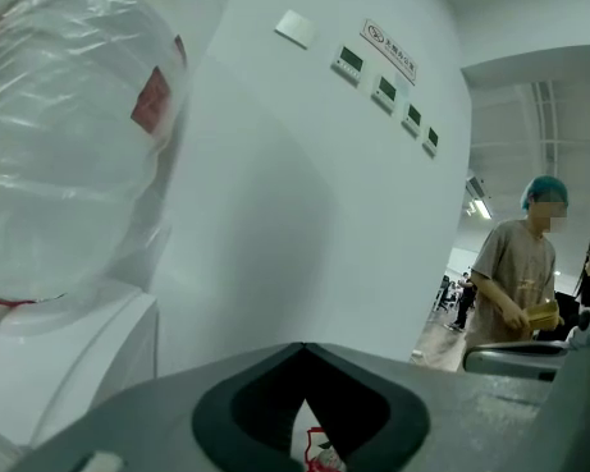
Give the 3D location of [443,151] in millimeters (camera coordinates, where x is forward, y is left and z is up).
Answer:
(598, -561, 332)

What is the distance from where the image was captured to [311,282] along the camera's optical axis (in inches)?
16.61

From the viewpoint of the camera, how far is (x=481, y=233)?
3700 millimetres

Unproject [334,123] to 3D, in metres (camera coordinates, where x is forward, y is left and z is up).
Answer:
(0.396, -0.087, 0.253)

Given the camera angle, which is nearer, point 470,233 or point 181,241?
point 181,241

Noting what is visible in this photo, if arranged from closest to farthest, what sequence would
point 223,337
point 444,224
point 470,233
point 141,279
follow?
point 141,279
point 223,337
point 444,224
point 470,233

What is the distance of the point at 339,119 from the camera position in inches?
15.78

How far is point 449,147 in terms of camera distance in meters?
0.619

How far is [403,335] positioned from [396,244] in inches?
15.63

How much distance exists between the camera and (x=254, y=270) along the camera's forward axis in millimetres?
364

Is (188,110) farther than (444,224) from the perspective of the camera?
No

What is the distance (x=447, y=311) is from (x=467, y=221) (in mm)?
2391

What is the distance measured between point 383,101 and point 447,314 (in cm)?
552.4

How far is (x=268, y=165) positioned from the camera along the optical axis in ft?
1.151

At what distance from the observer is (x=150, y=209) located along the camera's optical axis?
27.3 cm

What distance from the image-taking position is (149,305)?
0.784 feet

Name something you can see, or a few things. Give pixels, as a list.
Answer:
- container (56, 134)

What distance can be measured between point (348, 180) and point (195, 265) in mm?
366
